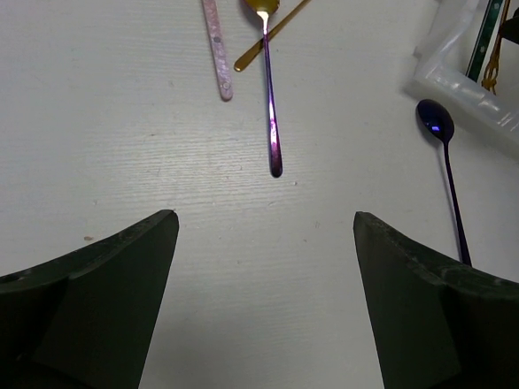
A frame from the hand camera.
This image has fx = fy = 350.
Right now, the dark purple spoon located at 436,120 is 30.2 cm from the gripper tips.
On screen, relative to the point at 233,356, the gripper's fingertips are higher.
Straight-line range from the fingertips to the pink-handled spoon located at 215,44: 23.9 cm.
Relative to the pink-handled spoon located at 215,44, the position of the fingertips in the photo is lower.
